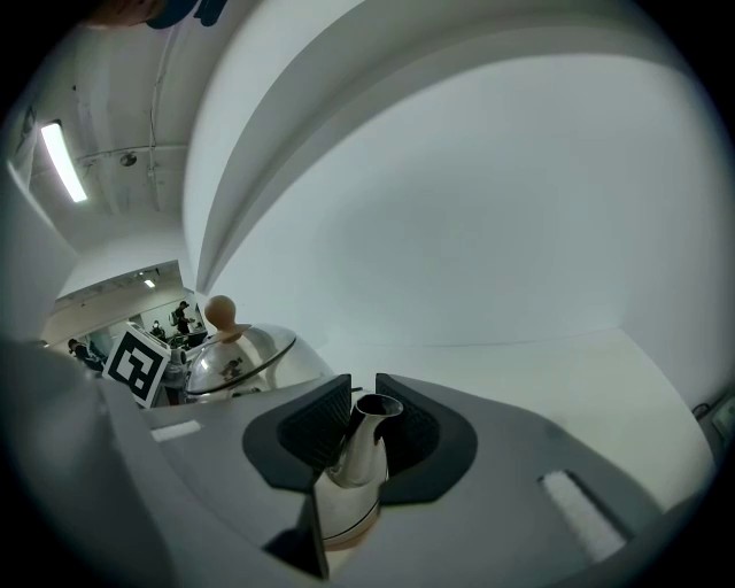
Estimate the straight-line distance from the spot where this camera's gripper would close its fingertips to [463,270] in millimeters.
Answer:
282

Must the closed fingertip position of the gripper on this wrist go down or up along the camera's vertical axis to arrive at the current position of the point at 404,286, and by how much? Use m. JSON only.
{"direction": "up", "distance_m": 0.064}

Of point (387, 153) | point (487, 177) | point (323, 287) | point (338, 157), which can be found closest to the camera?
point (487, 177)

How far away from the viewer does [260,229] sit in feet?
2.208

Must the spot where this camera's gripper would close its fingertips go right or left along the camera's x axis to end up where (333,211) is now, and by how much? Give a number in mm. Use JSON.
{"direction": "left", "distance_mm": 84}

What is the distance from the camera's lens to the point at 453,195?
0.272 metres

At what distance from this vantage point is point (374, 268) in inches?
16.00

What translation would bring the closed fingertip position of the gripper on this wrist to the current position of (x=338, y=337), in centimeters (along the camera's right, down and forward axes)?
(-9.2, 9.7, 45.0)

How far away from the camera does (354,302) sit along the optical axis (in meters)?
0.474

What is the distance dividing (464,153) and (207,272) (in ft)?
7.938

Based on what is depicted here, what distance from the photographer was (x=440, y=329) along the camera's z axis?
352mm

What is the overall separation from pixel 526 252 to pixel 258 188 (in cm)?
90.6

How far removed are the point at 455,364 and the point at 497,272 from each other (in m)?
0.205

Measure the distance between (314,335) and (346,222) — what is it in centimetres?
43.9

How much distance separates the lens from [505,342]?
27.9cm

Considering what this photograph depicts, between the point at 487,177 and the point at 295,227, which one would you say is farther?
the point at 295,227

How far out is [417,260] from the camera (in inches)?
13.58

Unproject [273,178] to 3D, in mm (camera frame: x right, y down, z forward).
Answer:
(-353, -423, 534)

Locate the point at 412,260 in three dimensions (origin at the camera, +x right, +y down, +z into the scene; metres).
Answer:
(0.092, -0.065, 0.350)

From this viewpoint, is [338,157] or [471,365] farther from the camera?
[338,157]

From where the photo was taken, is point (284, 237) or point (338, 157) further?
point (284, 237)

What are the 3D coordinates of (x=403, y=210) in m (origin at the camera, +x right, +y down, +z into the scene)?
(0.072, -0.165, 0.331)

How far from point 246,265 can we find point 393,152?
94.5 cm

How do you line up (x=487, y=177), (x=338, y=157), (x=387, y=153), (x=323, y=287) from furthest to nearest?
(x=323, y=287) → (x=338, y=157) → (x=387, y=153) → (x=487, y=177)

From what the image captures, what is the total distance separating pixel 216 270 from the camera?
1376mm

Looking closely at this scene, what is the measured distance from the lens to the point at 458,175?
0.255 meters

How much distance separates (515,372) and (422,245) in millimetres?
313
